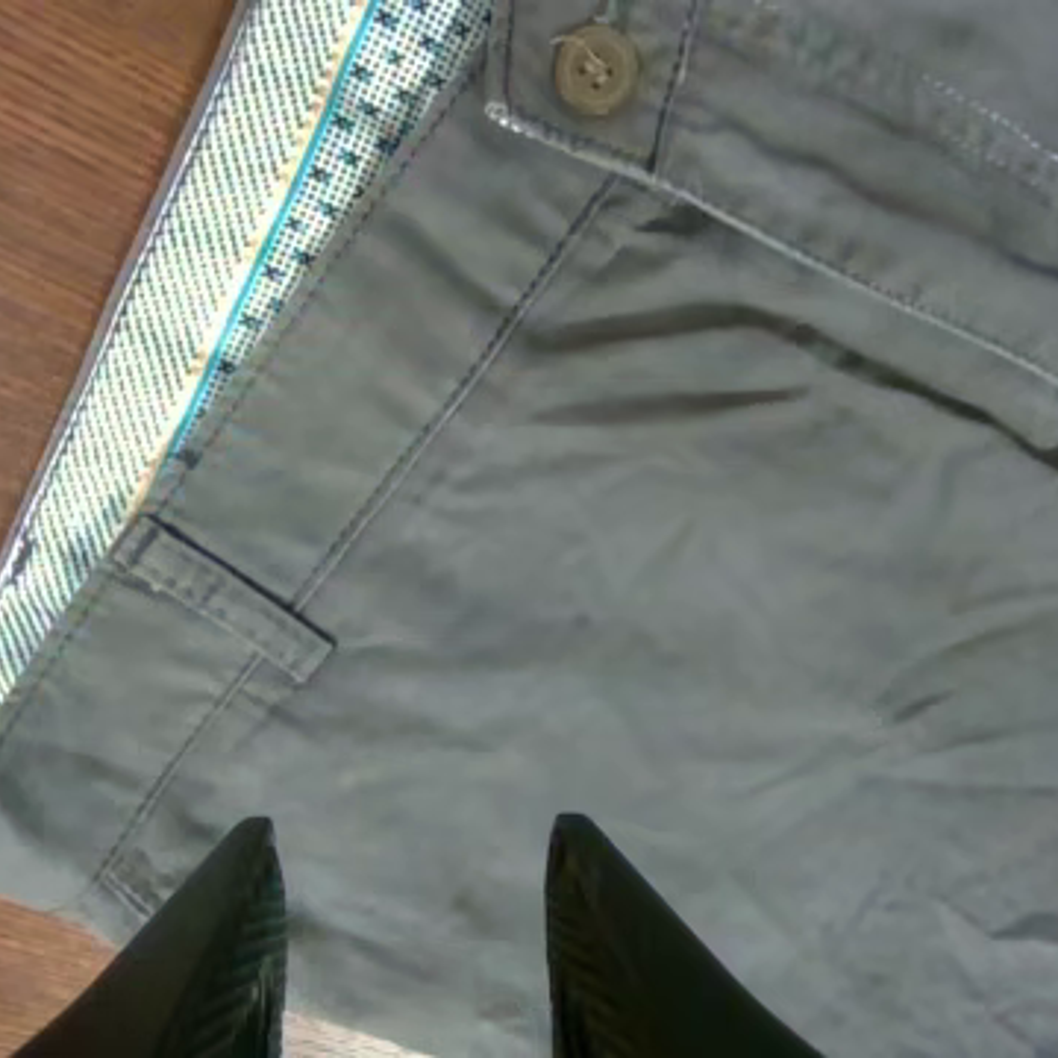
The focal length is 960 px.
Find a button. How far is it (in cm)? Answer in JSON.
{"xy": [592, 69], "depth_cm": 18.4}
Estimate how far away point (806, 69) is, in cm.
19.4
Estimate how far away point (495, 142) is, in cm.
18.5
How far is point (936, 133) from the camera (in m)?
0.20
